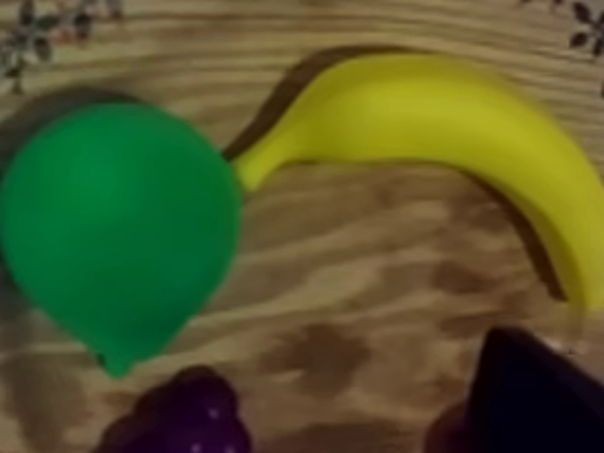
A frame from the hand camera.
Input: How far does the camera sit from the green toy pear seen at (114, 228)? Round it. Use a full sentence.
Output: The depth at the green toy pear seen at (114, 228) is 22 centimeters.
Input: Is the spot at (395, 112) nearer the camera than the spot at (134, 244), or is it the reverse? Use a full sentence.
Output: In the depth comparison of the spot at (395, 112) and the spot at (134, 244), the closer one is the spot at (134, 244).
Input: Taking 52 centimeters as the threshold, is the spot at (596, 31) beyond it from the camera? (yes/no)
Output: no
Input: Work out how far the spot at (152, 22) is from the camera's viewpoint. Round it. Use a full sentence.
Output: From where the picture was taken, the spot at (152, 22) is about 26 centimeters away.
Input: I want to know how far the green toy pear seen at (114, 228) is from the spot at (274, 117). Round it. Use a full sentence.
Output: The spot at (274, 117) lies at a distance from the green toy pear seen at (114, 228) of about 8 centimeters.
